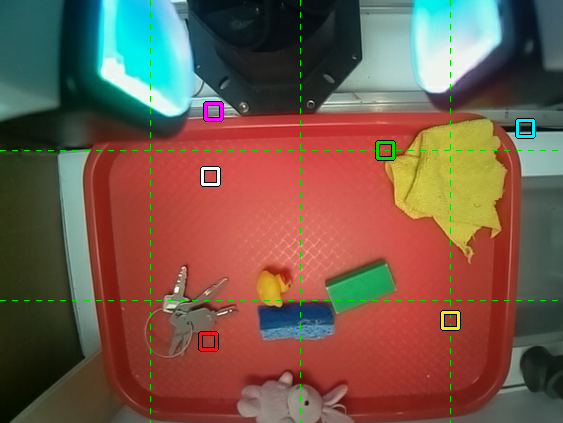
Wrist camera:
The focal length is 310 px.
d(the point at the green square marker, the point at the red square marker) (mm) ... 252
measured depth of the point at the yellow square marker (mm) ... 289
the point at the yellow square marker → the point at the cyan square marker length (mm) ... 201
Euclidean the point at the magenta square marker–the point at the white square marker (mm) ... 60
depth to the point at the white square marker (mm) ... 291
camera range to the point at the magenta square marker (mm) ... 284
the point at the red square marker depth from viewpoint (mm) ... 311
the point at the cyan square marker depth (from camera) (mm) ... 272
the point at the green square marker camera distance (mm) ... 276
